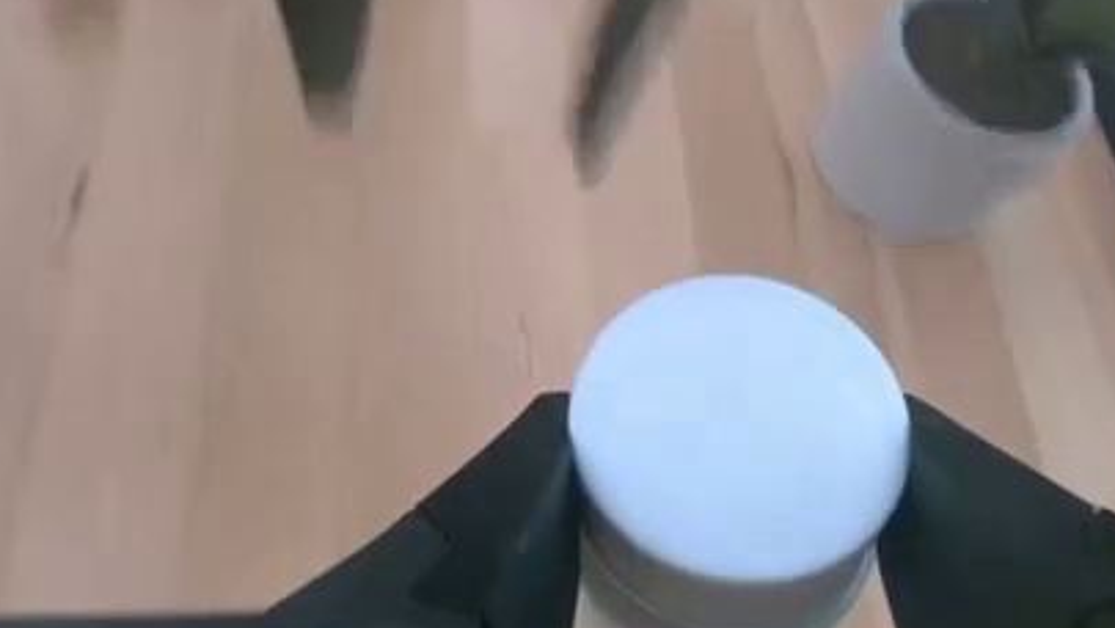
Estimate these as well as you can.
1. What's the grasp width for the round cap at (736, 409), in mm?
Around 33 mm
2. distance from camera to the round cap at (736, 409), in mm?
Around 93 mm
